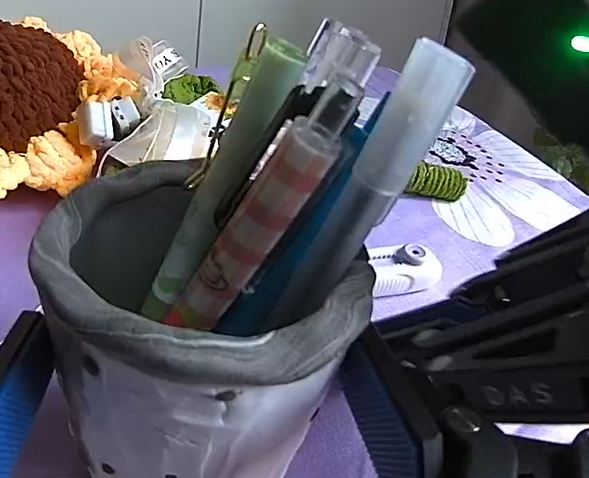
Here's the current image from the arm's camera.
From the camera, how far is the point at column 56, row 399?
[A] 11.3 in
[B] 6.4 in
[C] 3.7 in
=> [B] 6.4 in
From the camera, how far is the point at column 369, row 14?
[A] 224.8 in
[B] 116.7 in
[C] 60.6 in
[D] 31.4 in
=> [D] 31.4 in
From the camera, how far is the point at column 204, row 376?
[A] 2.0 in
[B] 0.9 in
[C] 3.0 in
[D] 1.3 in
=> [C] 3.0 in
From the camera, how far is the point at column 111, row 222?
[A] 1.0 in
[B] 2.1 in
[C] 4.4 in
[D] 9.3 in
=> [C] 4.4 in
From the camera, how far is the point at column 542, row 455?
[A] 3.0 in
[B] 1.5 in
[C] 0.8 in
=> [A] 3.0 in
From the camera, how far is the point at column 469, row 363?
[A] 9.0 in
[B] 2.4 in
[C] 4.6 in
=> [C] 4.6 in
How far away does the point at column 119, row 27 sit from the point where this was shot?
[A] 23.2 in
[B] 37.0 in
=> [A] 23.2 in
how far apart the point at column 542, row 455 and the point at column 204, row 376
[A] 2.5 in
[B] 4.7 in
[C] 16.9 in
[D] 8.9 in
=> [A] 2.5 in
